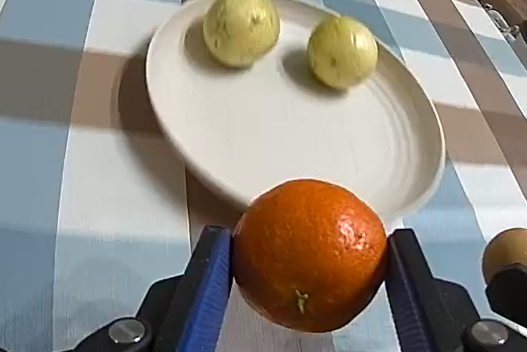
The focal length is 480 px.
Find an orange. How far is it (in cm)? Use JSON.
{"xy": [311, 247], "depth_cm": 10.7}
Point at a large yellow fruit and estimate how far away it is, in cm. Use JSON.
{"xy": [241, 24], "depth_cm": 33.5}
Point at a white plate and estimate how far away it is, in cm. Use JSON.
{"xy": [250, 130], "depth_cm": 33.3}
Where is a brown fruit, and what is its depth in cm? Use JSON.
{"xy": [510, 247], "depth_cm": 15.5}
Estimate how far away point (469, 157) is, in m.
0.417
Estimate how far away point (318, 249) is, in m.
0.107
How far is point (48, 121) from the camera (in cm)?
27.3
